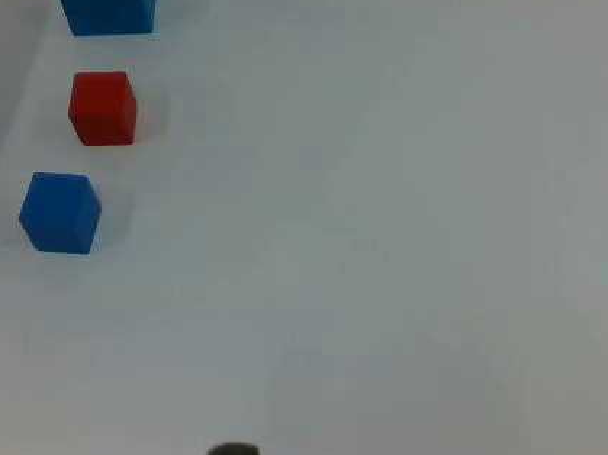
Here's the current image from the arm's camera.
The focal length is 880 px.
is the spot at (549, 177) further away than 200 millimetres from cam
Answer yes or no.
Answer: Yes
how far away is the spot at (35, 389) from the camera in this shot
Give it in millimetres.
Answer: 421 millimetres
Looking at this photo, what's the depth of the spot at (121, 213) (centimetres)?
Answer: 47.6 centimetres
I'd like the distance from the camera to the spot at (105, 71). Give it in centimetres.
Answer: 53.4 centimetres
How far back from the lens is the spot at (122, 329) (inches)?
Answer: 17.2 inches
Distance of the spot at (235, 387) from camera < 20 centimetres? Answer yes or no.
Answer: No
